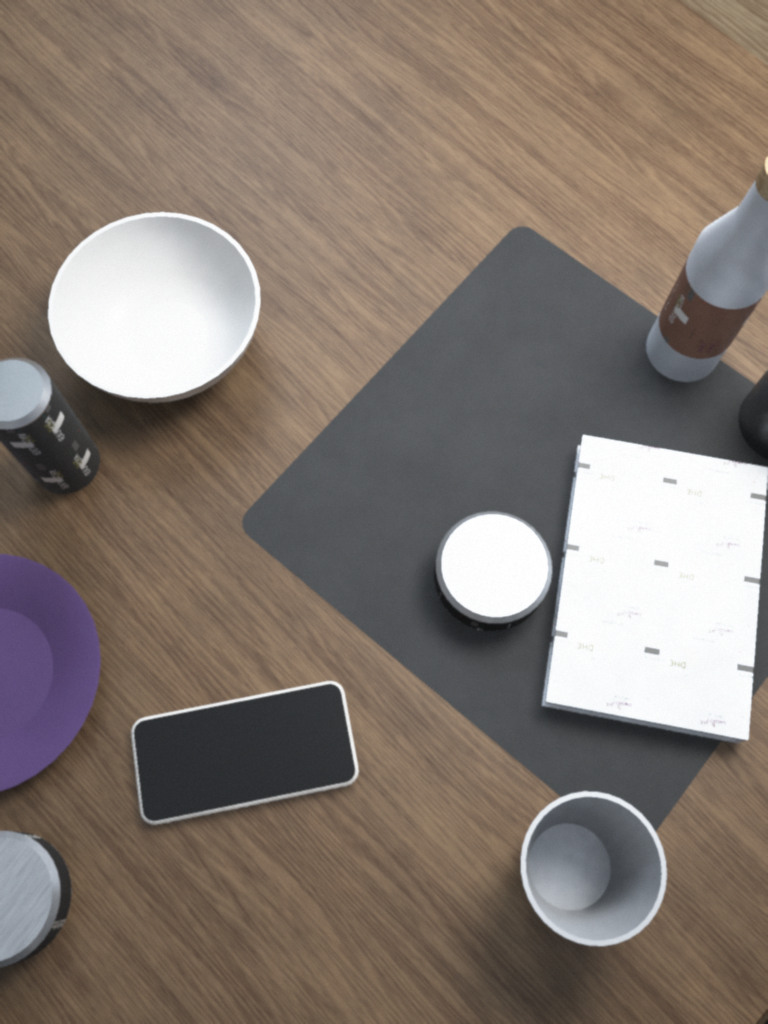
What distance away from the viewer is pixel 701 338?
76.0 cm

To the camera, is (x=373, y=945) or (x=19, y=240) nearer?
(x=373, y=945)

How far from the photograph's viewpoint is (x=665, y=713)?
2.352ft

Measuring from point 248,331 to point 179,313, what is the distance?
0.255 ft

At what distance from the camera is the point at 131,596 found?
30.16 inches

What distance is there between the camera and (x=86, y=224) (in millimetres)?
873

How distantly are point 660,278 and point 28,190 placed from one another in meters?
0.551

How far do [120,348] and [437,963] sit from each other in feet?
1.723

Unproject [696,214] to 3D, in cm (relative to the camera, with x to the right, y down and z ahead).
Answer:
(27.1, -25.8, 87.9)

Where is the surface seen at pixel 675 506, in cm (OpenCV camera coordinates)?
(22.1, -0.4, 76.8)

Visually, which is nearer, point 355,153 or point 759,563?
point 759,563

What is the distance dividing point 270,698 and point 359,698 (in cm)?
6.5

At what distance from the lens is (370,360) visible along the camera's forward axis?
83.2 centimetres

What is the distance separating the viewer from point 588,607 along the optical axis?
29.20 inches

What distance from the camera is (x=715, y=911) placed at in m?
0.695

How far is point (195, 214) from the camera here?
877mm

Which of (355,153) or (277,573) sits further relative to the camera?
(355,153)

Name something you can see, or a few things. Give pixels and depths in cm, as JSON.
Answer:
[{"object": "cup", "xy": [593, 868], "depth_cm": 70.0}, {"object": "book", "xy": [659, 590], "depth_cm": 74.6}]
